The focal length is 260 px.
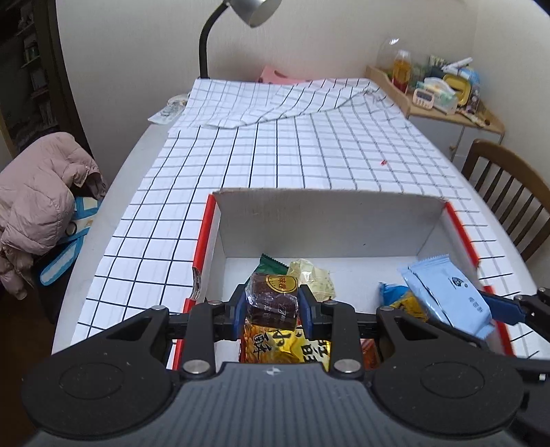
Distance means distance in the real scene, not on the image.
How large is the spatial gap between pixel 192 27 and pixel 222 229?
0.85m

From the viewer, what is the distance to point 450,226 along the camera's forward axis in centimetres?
24.7

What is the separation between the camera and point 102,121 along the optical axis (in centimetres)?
87.2

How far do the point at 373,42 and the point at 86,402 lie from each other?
115.3cm

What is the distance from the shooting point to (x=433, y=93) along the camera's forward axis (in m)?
0.70

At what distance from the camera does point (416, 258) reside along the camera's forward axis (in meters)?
0.33

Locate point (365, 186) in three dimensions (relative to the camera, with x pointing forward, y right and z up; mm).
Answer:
(440, 169, 76)

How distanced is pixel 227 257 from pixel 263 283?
0.603ft

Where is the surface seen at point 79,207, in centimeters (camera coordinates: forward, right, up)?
(76.8, -72.7, 8.1)

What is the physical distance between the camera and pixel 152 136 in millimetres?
583

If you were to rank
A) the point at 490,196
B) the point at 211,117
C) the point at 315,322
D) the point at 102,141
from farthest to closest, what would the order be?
the point at 102,141, the point at 490,196, the point at 211,117, the point at 315,322

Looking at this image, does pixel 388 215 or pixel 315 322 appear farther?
pixel 388 215

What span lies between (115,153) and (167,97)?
387 mm

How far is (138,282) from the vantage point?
301 millimetres

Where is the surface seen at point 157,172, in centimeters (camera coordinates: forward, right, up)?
(46.7, -22.7, 11.1)

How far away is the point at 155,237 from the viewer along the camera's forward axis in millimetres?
355

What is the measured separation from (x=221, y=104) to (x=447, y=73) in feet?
2.98

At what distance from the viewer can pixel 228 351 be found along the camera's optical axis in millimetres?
247

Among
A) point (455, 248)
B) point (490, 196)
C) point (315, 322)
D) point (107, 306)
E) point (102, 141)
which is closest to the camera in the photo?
point (315, 322)

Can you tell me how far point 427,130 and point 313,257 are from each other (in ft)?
2.37

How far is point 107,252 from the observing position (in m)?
0.33

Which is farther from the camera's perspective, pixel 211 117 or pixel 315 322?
pixel 211 117

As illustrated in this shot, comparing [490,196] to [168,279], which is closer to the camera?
[168,279]
